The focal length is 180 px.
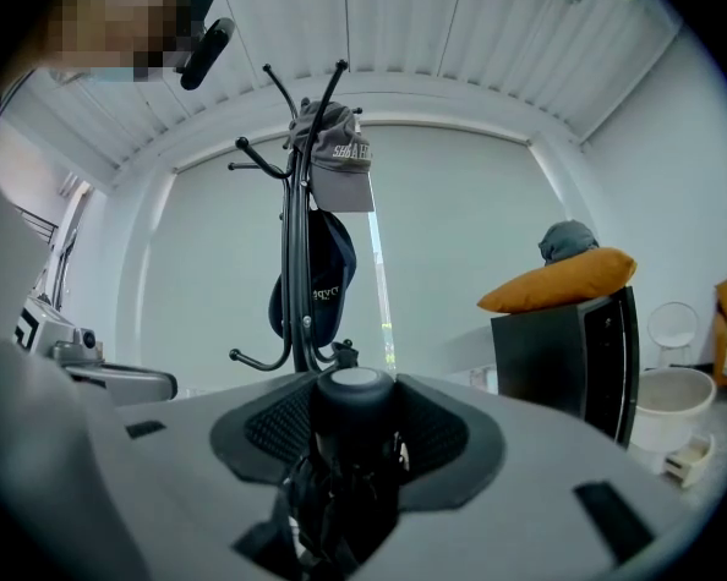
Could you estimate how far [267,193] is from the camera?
1012mm

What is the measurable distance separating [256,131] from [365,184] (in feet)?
4.952

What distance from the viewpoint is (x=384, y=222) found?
980mm

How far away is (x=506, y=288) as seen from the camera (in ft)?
1.875

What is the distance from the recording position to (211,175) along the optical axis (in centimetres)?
105.4

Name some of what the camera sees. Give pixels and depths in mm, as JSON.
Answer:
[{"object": "black stand", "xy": [305, 280], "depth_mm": 267}]

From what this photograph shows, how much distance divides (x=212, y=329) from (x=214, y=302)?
153 millimetres

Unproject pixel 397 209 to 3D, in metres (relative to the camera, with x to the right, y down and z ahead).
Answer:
(0.193, -0.462, 0.996)

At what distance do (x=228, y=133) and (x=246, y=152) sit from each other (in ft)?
5.081

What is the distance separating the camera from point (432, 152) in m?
1.098

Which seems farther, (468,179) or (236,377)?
(468,179)

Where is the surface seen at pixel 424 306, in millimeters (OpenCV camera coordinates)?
(303, 80, 899)

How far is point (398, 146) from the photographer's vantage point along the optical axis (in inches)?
43.31

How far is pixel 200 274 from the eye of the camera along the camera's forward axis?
2.985ft

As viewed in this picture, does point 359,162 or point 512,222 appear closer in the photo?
point 359,162

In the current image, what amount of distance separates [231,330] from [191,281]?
0.451 m

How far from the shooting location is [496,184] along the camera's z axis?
106.5cm

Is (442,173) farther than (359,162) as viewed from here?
Yes
